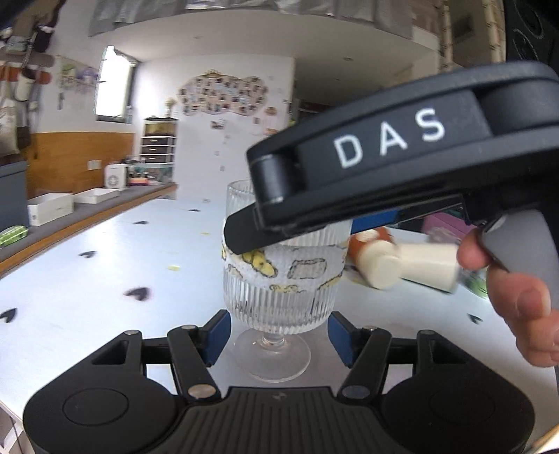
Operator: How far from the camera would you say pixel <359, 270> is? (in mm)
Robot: That's 390 millimetres.
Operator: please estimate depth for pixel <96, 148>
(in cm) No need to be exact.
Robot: 177 centimetres or so.
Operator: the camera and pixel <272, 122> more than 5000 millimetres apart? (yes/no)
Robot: no
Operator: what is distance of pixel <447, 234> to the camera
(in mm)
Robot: 457 millimetres.
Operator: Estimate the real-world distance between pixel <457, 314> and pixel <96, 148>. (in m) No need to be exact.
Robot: The distance is about 2.60 metres.
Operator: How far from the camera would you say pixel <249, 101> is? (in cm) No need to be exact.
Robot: 222 centimetres from the camera.
